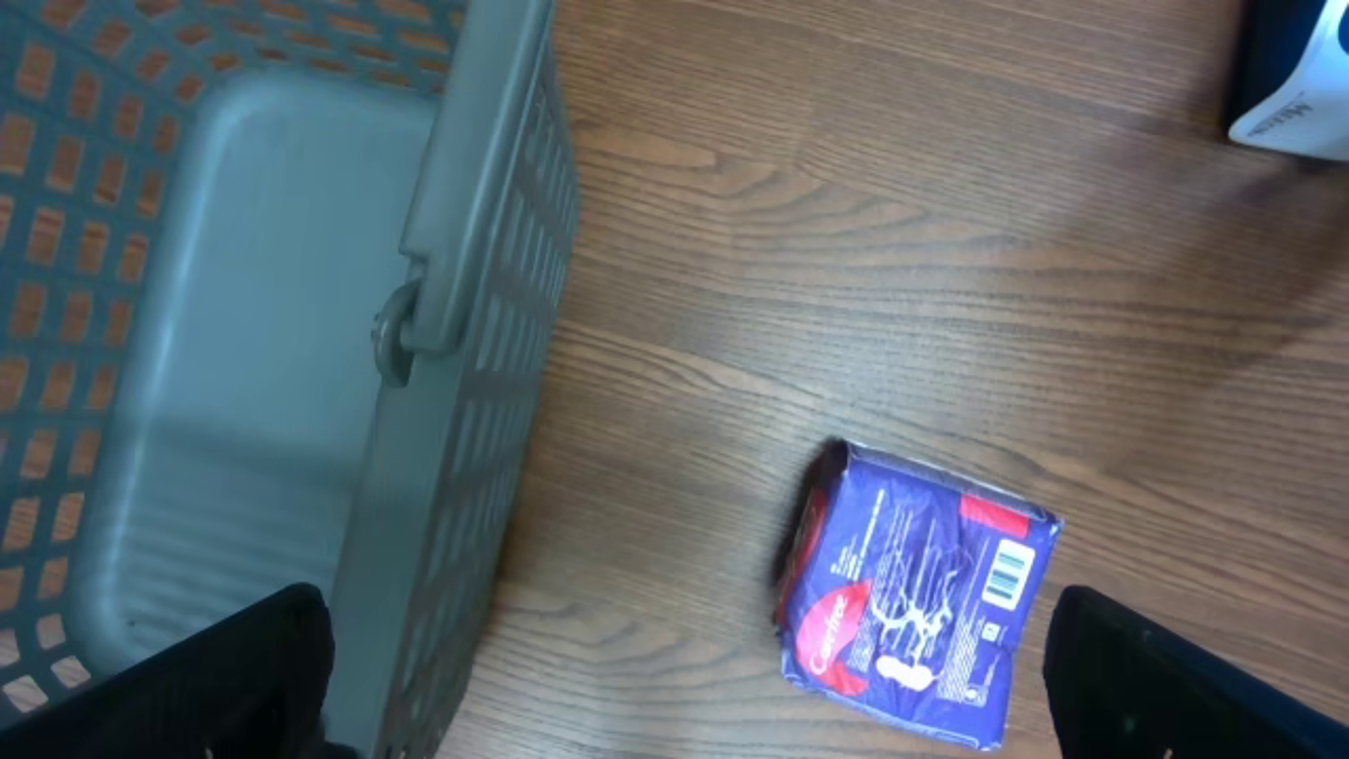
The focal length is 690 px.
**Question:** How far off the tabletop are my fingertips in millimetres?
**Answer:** 316

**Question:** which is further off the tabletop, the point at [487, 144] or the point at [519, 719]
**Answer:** point at [487, 144]

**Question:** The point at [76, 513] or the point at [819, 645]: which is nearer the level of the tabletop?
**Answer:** point at [76, 513]

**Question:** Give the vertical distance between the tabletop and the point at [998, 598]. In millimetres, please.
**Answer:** 57

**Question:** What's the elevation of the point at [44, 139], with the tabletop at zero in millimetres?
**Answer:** 107

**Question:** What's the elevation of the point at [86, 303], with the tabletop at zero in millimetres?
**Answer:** 60

